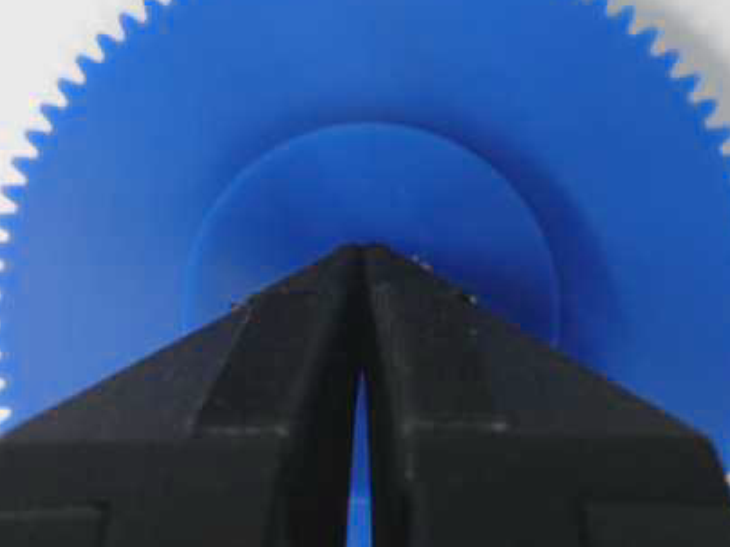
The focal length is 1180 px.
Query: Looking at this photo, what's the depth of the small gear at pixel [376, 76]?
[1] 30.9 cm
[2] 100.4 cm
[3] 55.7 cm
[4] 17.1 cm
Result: 4
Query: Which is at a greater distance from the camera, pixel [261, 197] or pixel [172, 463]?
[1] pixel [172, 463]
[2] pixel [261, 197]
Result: 2
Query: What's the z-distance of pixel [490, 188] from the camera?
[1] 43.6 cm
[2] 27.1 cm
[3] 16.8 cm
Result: 3
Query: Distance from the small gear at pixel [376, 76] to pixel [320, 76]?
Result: 0.8 cm
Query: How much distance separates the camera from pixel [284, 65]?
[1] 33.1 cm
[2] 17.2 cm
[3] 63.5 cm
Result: 2
